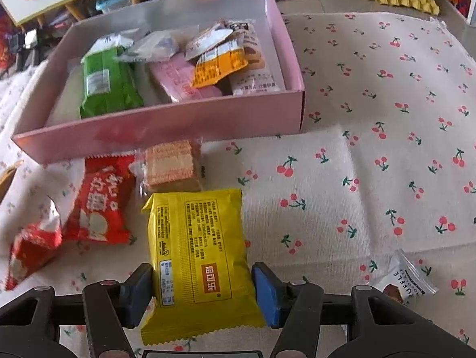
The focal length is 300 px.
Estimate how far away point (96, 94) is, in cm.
22.7
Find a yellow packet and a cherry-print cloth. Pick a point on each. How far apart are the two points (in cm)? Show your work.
Yellow packet: pixel (203, 288), depth: about 12.3 cm
Cherry-print cloth: pixel (407, 153), depth: about 19.4 cm
Gap across the image: about 17.4 cm
Depth gap = 19.4 - 12.3 = 7.1 cm
Total distance = sqrt(gap across the image^2 + depth gap^2) = sqrt(17.4^2 + 7.1^2) = 18.8 cm
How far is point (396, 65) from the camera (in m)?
0.239
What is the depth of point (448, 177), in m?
0.175
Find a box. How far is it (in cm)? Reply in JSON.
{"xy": [262, 113], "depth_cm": 20.9}
